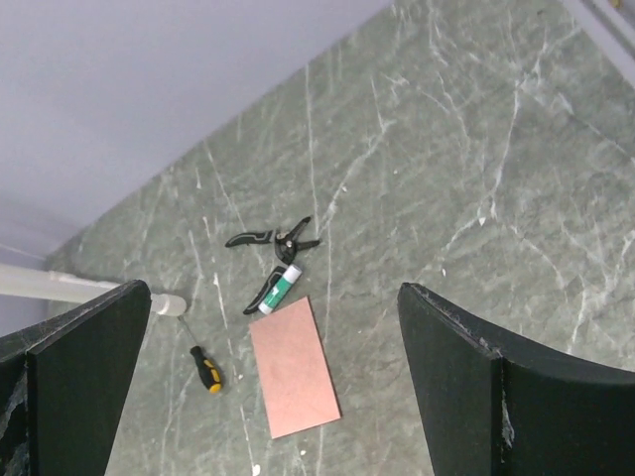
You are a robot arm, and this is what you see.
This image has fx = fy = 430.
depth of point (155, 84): 69.4 cm
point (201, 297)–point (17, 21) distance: 47.5 cm
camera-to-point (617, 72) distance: 49.1 cm
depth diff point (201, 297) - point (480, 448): 62.5 cm
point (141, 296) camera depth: 14.5 cm
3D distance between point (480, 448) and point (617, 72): 54.8 cm
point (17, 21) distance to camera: 54.8 cm
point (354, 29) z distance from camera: 70.0 cm
